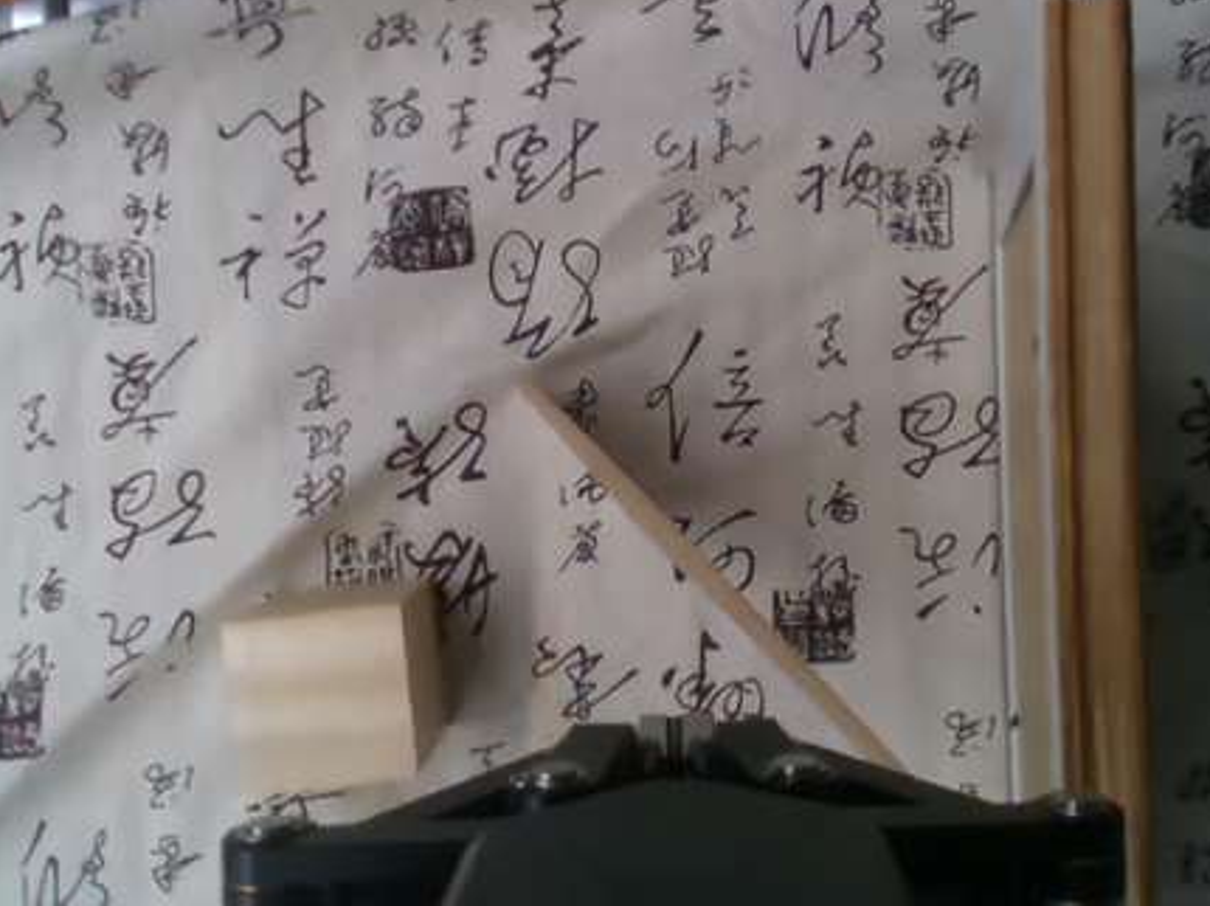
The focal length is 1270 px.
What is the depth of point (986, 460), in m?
0.48
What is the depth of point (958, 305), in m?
0.48
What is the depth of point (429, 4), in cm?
47.5
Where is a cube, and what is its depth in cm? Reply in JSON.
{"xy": [330, 654], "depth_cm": 43.2}
